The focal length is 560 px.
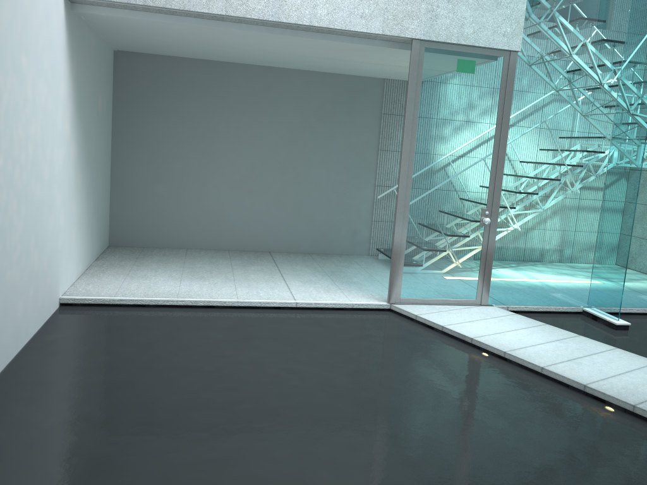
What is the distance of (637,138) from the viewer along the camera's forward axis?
4362mm

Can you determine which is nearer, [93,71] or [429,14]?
[429,14]

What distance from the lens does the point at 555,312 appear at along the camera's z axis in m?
4.79

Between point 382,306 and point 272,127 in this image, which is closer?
point 382,306

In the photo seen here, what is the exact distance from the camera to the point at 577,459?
2.42 m

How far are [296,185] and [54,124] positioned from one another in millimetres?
2973

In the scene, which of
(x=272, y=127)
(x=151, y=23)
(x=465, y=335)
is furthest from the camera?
(x=272, y=127)

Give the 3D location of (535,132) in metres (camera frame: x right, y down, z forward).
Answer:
(1.70, -0.73, 4.50)

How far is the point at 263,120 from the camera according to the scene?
601 centimetres

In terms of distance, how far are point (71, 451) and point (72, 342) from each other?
123 centimetres

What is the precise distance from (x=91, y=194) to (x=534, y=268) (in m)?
3.84

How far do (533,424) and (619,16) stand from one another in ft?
11.4

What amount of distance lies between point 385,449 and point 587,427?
1.08 metres

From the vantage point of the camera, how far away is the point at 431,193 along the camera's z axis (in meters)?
4.41

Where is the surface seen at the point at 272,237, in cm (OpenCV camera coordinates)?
(-57, 16, 621)

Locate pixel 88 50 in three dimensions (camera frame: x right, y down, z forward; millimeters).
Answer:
(-1878, -1380, 4468)

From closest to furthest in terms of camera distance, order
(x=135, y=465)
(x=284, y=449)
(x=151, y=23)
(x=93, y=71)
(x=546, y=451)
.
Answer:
(x=135, y=465) → (x=284, y=449) → (x=546, y=451) → (x=151, y=23) → (x=93, y=71)

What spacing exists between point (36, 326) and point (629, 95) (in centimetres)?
463

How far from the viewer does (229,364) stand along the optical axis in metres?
3.16

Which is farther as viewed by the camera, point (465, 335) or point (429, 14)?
point (429, 14)

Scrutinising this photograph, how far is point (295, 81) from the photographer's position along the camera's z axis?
19.7 ft

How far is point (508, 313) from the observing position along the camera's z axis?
14.6 feet

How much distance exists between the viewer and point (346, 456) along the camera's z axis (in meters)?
2.30
